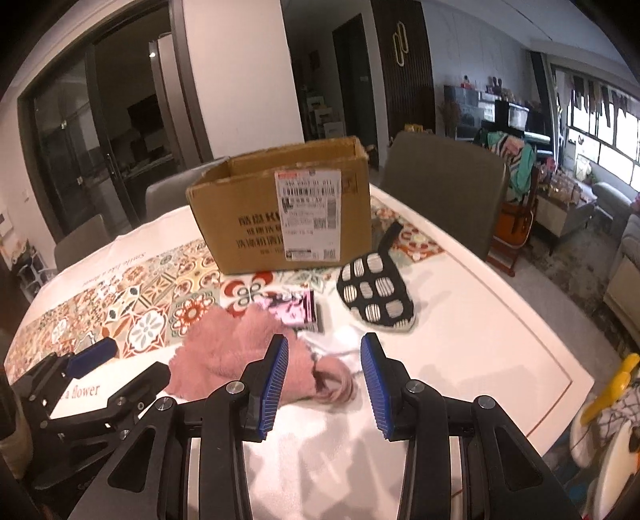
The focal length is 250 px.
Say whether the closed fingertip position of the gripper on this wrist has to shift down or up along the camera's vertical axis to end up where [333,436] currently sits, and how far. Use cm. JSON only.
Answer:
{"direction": "down", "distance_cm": 9.8}

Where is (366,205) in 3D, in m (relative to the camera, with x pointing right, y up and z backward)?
(0.050, 0.082, -0.275)

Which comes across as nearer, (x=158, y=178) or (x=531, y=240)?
(x=531, y=240)

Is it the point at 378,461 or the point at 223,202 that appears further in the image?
the point at 223,202

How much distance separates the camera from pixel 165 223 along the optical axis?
619 mm

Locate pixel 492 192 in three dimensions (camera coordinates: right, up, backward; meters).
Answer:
(0.292, 0.144, -0.335)

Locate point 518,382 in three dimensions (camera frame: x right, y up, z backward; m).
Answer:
(0.194, -0.106, -0.171)

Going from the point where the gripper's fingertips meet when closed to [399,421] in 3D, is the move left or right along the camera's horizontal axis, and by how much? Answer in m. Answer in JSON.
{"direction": "right", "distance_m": 0.023}

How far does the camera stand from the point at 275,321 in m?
0.240

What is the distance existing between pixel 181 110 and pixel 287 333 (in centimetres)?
165.9

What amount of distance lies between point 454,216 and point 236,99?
1.391 m

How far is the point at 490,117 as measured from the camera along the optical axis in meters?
2.269

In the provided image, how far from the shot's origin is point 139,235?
603 millimetres

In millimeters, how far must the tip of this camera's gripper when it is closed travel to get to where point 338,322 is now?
143

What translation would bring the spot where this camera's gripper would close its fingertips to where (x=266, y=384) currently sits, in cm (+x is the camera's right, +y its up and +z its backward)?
(-2.2, -0.3, 4.7)

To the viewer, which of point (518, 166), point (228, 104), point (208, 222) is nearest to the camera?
point (208, 222)

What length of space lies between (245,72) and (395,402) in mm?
1630

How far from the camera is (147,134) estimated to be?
2.501 meters

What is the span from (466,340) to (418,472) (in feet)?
0.728

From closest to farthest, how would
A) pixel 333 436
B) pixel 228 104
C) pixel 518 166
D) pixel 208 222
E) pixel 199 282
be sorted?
pixel 333 436, pixel 208 222, pixel 199 282, pixel 518 166, pixel 228 104

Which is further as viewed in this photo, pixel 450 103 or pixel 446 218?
pixel 450 103

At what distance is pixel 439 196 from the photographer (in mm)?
455

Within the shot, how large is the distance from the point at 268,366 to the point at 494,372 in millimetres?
221

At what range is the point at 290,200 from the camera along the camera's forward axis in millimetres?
274

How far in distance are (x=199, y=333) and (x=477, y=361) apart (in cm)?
31.6

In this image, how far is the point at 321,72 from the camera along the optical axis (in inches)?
115.30

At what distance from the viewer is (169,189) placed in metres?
0.686
